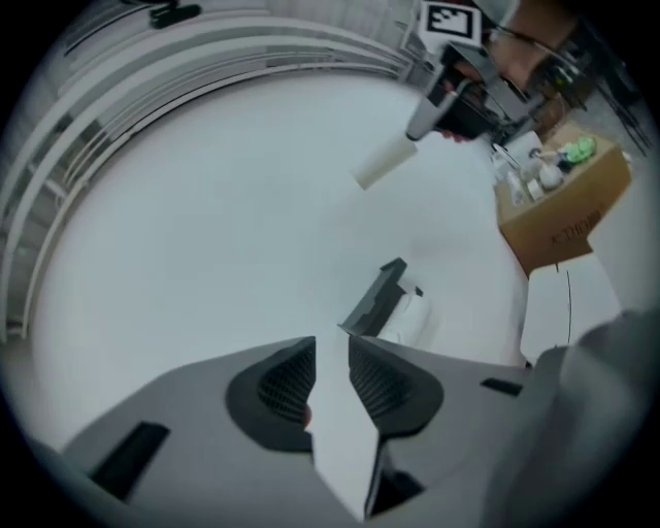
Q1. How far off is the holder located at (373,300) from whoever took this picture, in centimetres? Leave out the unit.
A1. 27.0

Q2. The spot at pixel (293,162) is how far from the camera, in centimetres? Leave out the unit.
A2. 43.1

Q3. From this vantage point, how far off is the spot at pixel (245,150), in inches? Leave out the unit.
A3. 16.5

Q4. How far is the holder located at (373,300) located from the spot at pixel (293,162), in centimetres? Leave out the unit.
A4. 45.9

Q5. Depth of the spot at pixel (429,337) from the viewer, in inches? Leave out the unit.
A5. 13.4

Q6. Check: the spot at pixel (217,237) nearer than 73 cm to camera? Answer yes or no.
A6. Yes

